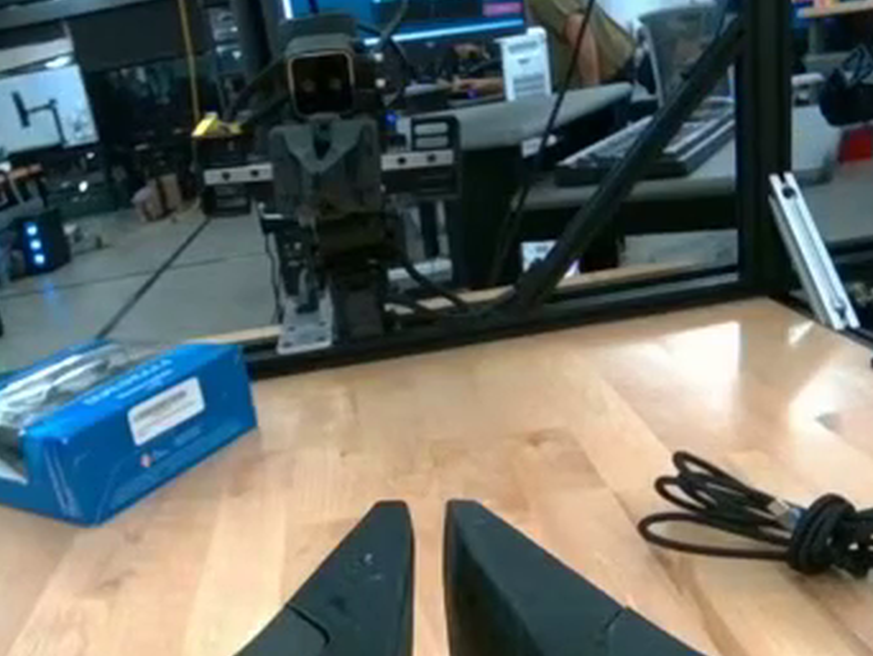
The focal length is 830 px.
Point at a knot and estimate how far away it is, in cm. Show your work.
Pixel: (825, 544)
Endpoints: (828, 496), (828, 570)
Size in the image = 570 - 496 = 74 px
True size: about 3.2 cm
Distance from the camera = focal length * true size / size in the image = 830 * 3.2 / 74 = 35.9 cm
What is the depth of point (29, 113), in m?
5.402
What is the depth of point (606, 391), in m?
0.601
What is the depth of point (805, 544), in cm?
35.5
